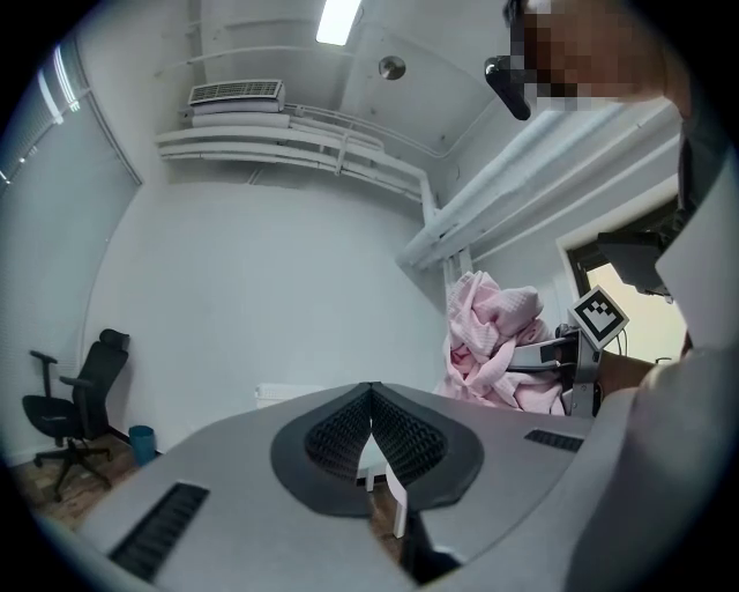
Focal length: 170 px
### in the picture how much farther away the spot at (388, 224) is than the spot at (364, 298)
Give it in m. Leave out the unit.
0.3

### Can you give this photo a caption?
A gripper's fisheye view of a white room with pipes overhead and pink fabric held at the right.

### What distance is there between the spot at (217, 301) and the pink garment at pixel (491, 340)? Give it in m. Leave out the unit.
1.5

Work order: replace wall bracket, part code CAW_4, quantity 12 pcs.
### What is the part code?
CAW_4

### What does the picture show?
A wide-angle view from a gripper shows a white-walled room with ceiling pipes, a person at the right edge and a bundle of pink cloth.

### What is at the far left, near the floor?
It is a black office chair on a wheeled base.

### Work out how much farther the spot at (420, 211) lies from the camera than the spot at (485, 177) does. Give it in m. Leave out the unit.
1.3

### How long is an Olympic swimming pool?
50 metres

